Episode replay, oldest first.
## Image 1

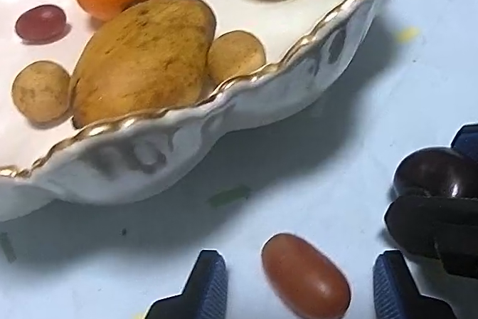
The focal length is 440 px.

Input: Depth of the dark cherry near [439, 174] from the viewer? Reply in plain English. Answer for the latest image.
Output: Somewhere near 12.3 centimetres.
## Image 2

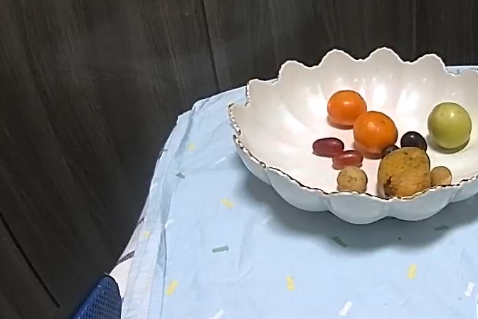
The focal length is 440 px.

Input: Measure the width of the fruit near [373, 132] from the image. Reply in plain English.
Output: That'd be about 4.5 centimetres.
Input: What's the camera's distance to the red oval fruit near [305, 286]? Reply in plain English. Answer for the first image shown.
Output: Maybe 11.3 centimetres.
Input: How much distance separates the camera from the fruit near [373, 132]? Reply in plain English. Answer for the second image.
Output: Depth: 43.5 centimetres.
